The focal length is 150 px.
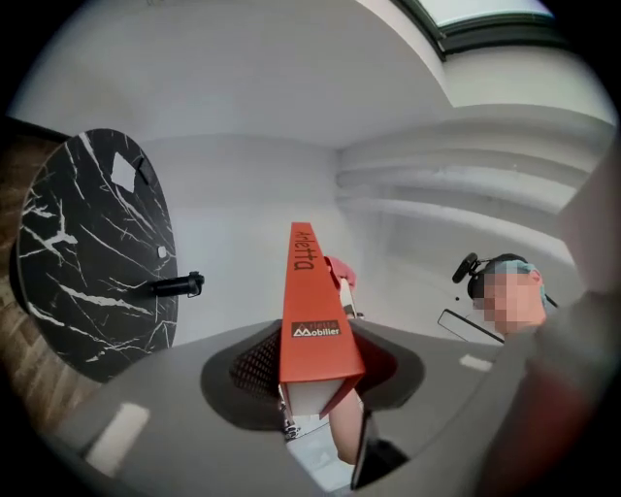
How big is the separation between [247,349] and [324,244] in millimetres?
1415

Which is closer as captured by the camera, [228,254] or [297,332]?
[297,332]

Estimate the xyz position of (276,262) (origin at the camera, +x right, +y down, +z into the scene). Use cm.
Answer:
(-29.5, 11.7, 125.7)

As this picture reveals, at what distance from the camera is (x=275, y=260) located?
4.099 ft

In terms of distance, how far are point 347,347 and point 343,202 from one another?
1.368 meters

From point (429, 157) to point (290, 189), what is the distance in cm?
99.1

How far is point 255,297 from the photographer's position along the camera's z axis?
125.0 centimetres

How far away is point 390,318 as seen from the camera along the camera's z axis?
2.228 metres

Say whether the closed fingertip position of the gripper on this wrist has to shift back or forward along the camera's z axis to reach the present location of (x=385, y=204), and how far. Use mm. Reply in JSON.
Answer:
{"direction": "forward", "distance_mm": 820}

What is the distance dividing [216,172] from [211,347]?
114.8cm

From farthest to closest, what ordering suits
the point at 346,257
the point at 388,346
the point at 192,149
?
the point at 346,257, the point at 192,149, the point at 388,346

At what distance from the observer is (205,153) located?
0.773 m

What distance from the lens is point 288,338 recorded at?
8.8 centimetres

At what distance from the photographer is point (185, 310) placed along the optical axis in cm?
95.0

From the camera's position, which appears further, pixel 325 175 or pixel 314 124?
pixel 325 175

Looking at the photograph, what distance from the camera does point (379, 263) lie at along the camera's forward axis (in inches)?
84.14

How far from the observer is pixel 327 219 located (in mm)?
1399

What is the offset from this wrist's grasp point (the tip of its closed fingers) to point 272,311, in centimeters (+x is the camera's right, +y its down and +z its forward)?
(-38.5, 56.8, 127.1)

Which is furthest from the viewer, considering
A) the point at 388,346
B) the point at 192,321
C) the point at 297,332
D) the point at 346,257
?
the point at 346,257

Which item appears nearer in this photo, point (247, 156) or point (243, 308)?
point (247, 156)

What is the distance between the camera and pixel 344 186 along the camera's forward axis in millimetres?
1325

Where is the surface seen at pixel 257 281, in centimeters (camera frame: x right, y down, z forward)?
(-45.5, 28.6, 122.1)

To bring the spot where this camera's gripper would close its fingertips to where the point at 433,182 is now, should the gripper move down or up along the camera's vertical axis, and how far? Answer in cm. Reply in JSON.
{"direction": "up", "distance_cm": 42.7}

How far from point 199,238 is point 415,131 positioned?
1.595m

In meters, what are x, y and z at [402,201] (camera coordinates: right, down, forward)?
(0.592, -0.307, 0.825)

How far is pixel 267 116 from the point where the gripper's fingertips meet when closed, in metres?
1.025

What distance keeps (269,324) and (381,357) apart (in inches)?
2.97
